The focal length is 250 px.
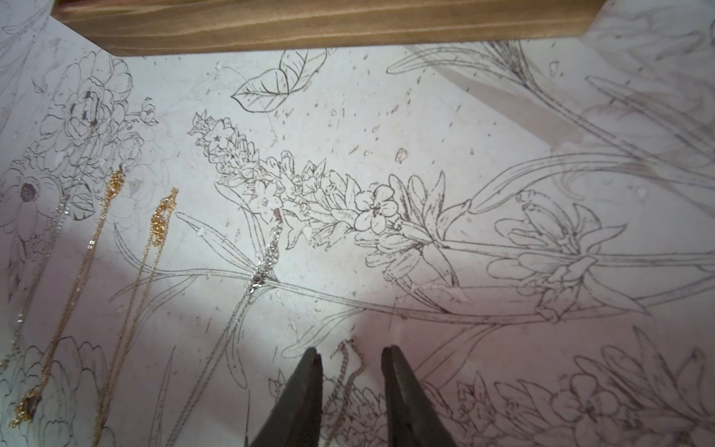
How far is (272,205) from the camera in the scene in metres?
0.137

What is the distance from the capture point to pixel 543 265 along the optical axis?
3.79 inches

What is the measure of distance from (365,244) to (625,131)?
10.8 cm

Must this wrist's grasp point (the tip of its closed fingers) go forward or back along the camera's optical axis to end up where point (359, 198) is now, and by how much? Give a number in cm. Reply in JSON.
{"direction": "forward", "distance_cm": 2.7}

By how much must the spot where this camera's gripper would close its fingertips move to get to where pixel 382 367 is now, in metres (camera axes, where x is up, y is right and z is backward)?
(-0.009, 0.013, -0.012)

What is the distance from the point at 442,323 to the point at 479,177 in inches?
2.34

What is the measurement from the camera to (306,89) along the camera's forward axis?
14.1cm

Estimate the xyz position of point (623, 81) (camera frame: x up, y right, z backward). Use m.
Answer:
(0.050, 0.106, -0.097)

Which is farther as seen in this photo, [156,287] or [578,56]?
[156,287]

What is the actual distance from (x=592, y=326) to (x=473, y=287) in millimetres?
39

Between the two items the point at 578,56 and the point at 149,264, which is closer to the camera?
the point at 578,56

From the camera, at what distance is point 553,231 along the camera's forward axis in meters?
0.097

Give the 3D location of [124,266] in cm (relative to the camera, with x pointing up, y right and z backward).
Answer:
(-2.9, -14.7, -16.3)

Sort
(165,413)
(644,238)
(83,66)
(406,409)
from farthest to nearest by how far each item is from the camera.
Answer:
(83,66), (165,413), (644,238), (406,409)

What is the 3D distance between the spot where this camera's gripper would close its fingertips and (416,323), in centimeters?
3.1

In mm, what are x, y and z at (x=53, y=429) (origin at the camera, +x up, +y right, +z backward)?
(-126, -191, -161)

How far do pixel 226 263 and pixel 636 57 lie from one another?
20.2cm

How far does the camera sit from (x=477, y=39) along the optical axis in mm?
115

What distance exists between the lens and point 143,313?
0.152 meters

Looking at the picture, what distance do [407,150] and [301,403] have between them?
10.1 centimetres

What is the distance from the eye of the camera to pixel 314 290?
4.80 inches

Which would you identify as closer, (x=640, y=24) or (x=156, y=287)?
(x=640, y=24)

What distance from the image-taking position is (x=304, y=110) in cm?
13.9

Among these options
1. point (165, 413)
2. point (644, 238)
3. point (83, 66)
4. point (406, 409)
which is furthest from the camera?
point (83, 66)

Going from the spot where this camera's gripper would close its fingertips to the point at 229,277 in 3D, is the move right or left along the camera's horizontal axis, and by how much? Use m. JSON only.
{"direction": "left", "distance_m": 0.067}

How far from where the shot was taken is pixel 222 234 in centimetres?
14.4
